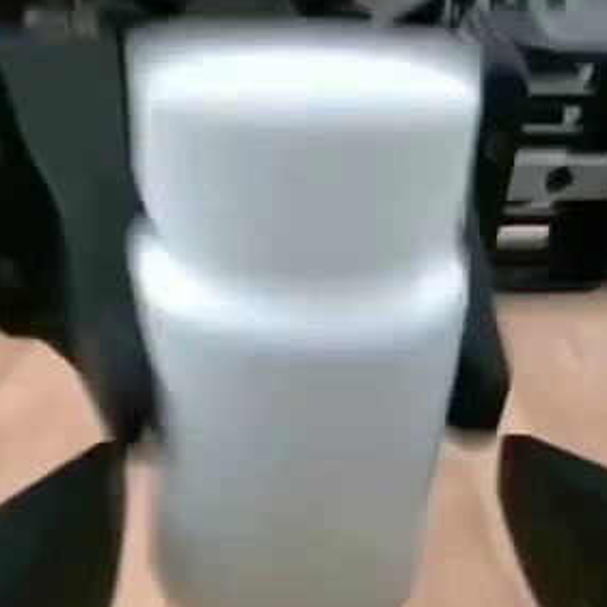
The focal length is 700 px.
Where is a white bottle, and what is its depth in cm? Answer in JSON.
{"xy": [307, 124], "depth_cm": 5.8}
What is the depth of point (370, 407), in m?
0.07
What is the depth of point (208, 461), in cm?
7.6
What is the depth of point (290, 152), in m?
0.06
